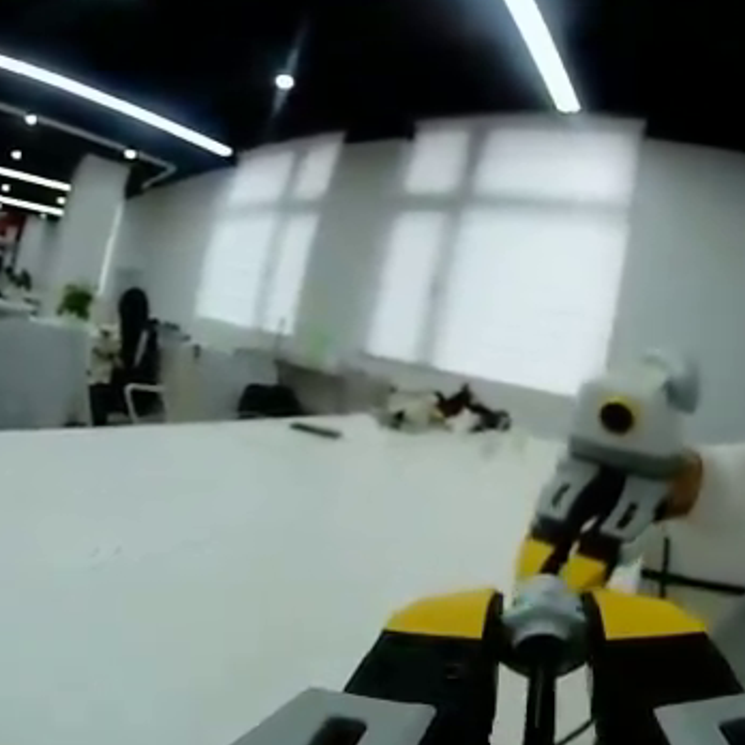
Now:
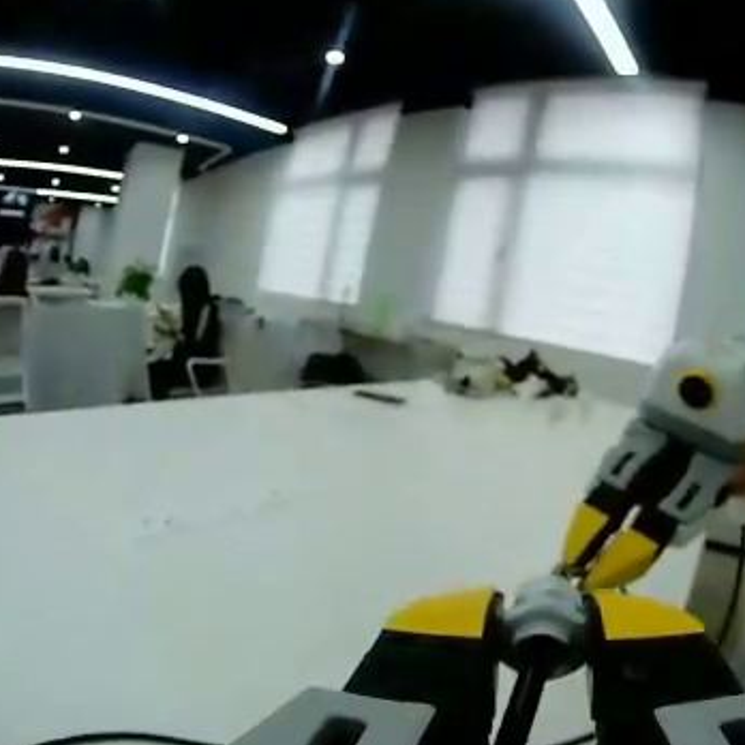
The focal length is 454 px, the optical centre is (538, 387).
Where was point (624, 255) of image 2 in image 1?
[556, 290]
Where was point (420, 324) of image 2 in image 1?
[354, 356]
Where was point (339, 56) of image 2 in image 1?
[288, 81]
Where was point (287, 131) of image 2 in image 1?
[232, 154]
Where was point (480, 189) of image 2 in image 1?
[417, 222]
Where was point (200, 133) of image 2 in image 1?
[147, 150]
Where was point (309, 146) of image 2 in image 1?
[252, 171]
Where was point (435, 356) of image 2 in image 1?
[369, 390]
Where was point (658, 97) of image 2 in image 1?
[596, 134]
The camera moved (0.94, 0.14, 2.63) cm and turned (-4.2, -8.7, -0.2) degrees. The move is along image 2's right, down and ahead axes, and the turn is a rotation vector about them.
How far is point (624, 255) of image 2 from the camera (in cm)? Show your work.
In image 1: (556, 290)
Lens distortion: small
With the camera's turn undone = (556, 290) rotated by (4.2, 8.7, 0.2) degrees = (627, 253)
Shift in x = 627 - 624 = 3 px, too small to triangulate
Depth by eye ~ 241.1 cm
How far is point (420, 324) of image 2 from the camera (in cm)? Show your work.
In image 1: (354, 356)
Lens distortion: too large to triangulate
Depth by eye ~ 292.0 cm
